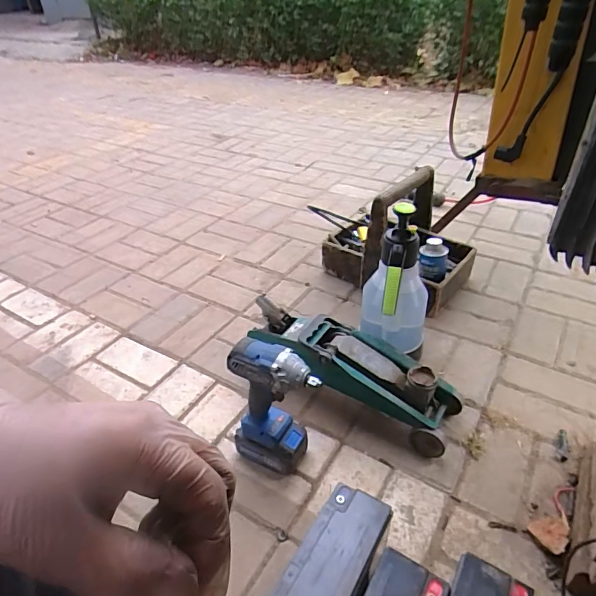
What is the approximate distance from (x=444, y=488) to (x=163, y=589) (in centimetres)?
65.7

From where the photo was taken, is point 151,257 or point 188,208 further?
point 188,208

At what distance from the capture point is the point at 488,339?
1013 millimetres

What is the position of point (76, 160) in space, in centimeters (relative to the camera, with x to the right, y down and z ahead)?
(-99.9, -62.3, 198.5)

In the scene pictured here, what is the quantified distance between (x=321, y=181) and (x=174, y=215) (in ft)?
2.08

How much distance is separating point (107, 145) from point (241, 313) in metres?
1.48

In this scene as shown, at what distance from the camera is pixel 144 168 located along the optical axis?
188.5 cm

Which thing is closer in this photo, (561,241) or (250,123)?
(561,241)

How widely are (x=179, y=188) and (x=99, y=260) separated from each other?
52.5 cm

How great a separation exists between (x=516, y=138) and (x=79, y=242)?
1261 mm

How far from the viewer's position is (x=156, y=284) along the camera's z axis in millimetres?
1205

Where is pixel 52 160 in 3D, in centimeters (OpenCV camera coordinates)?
(-109.9, -61.7, 196.8)

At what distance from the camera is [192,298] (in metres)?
1.13

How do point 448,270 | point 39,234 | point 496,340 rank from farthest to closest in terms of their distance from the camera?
point 39,234
point 448,270
point 496,340

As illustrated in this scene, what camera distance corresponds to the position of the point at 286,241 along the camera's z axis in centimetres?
138.2

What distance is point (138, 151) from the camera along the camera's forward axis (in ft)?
6.71

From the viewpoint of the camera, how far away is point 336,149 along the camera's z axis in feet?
6.86

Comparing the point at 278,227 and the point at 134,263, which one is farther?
the point at 278,227

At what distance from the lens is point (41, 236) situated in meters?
1.43

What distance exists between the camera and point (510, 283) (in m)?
1.19

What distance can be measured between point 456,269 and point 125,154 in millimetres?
1613

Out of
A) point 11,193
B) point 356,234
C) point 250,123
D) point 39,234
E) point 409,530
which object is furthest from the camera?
point 250,123

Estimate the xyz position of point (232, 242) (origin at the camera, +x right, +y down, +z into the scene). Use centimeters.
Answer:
(-20.9, -17.5, 139.6)
